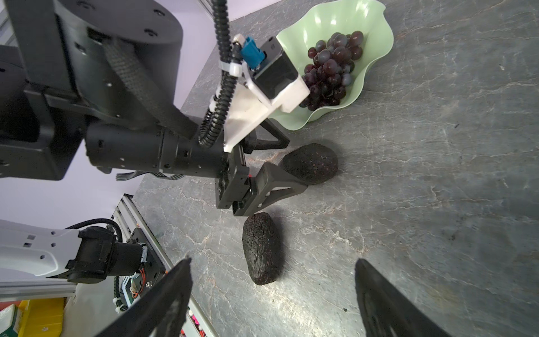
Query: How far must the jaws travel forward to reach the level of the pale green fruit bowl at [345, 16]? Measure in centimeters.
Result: Approximately 30.8 cm.
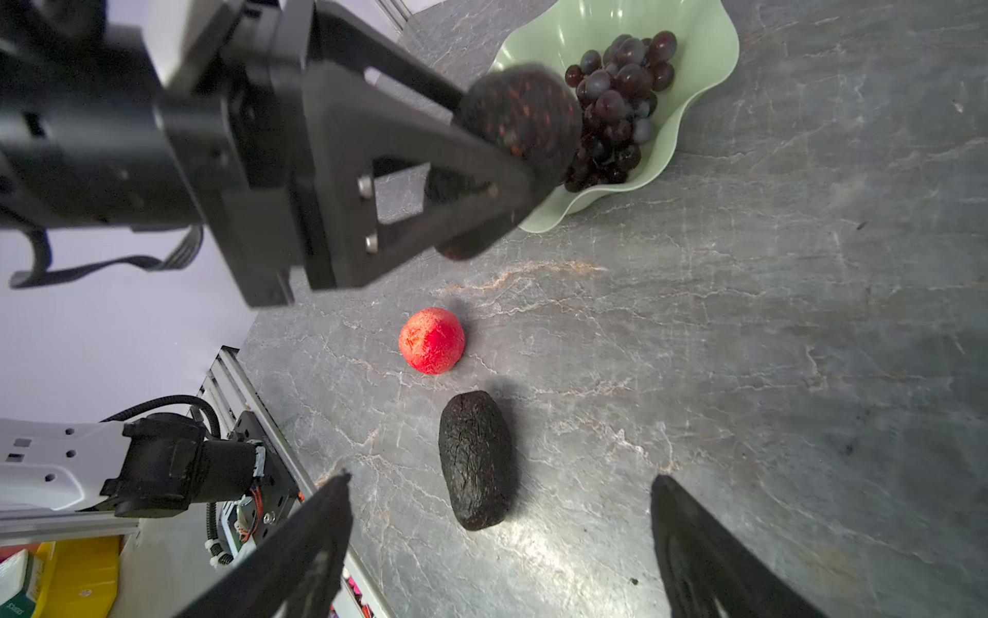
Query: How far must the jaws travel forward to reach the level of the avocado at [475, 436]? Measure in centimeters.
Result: Approximately 11.1 cm.
